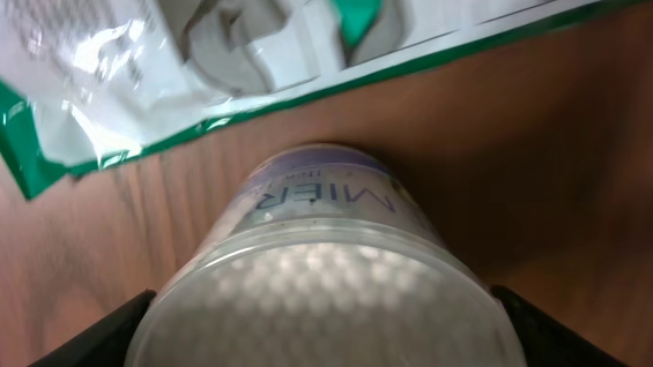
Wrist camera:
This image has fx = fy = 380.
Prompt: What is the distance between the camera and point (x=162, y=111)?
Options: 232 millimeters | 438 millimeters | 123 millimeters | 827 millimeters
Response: 123 millimeters

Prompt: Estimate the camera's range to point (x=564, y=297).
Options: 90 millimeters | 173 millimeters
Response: 173 millimeters

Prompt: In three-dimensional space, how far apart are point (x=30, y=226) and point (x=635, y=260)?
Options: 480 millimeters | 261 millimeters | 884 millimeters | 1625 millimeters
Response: 261 millimeters

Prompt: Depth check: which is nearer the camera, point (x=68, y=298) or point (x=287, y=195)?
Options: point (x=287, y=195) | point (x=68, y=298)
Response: point (x=287, y=195)

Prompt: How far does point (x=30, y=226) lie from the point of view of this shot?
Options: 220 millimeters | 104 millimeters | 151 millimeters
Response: 151 millimeters

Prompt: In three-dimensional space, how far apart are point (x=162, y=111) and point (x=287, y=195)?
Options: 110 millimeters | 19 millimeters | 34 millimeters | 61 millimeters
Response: 61 millimeters

